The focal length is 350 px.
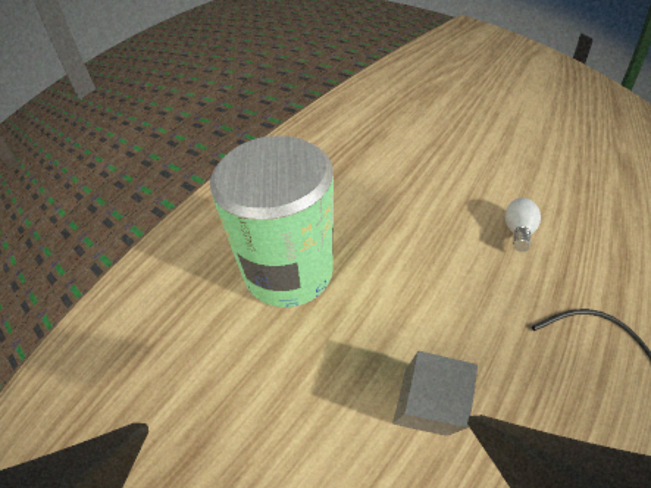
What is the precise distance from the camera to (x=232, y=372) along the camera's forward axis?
0.774 feet

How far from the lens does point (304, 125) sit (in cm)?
41.8

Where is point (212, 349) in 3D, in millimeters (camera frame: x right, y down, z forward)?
(-85, 79, 247)

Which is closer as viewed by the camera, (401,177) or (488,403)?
(488,403)

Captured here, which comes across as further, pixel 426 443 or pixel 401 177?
pixel 401 177

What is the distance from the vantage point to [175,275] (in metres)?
0.288

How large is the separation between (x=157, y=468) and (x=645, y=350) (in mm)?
434

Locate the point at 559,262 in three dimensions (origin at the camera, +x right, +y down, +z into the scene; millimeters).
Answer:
(229, 12, 294)

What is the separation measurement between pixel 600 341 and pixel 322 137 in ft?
1.185

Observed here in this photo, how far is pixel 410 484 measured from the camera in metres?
0.187

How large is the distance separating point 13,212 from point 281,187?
7.851ft

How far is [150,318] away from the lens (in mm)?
262

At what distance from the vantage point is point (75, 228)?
57.94 inches

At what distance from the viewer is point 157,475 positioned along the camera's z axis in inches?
7.32

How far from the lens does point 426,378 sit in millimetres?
194

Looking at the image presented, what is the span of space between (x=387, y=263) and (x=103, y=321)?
0.828 feet
